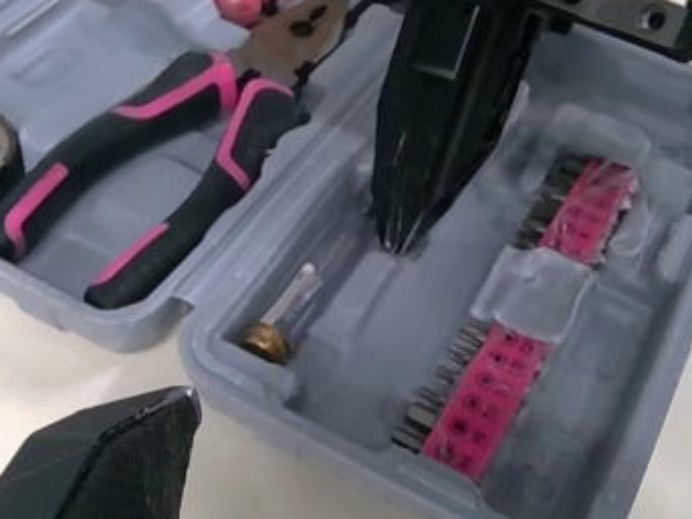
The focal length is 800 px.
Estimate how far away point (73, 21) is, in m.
0.278
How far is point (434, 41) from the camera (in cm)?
19.8
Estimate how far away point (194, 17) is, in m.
0.281
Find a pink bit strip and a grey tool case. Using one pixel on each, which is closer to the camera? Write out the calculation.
Pink bit strip: pixel (481, 410), depth ≈ 20.4 cm
Grey tool case: pixel (59, 43), depth ≈ 27.2 cm
Depths: 20.4 < 27.2
Closer: pink bit strip
